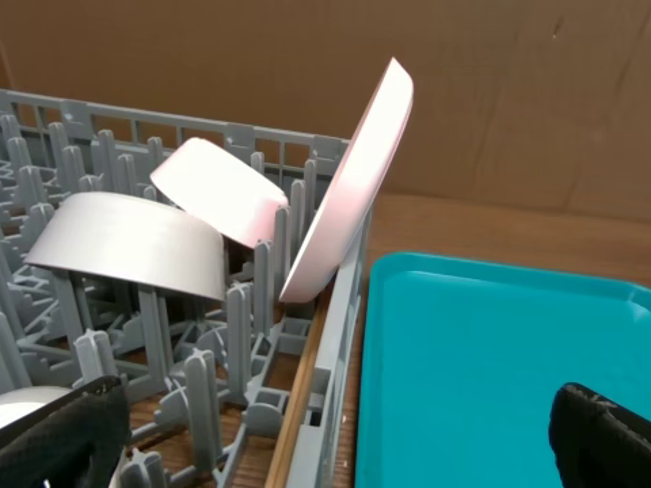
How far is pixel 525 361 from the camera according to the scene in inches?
13.48

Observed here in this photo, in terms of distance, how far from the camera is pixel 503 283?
0.435 metres

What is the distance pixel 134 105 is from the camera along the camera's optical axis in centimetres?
59.2

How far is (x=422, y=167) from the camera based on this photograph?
1.962 feet

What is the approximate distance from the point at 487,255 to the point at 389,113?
0.307 m

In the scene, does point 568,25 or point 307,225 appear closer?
point 307,225

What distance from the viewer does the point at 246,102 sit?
0.577 meters

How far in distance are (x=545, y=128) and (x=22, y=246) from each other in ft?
1.955

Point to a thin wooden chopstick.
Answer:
[301,408]

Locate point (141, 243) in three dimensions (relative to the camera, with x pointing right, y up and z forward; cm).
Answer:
(-9.7, 0.0, 23.7)

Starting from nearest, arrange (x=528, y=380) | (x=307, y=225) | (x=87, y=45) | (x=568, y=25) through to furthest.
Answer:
(x=528, y=380) → (x=307, y=225) → (x=568, y=25) → (x=87, y=45)

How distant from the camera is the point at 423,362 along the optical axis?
0.333 metres

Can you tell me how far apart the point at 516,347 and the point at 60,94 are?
62.9cm

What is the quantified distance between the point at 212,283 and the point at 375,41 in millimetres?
390

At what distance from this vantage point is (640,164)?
571 mm

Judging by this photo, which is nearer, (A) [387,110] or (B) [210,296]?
(A) [387,110]

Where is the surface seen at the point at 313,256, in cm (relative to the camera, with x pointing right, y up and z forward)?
(-0.6, -0.7, 24.5)

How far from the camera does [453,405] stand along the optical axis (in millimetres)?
300
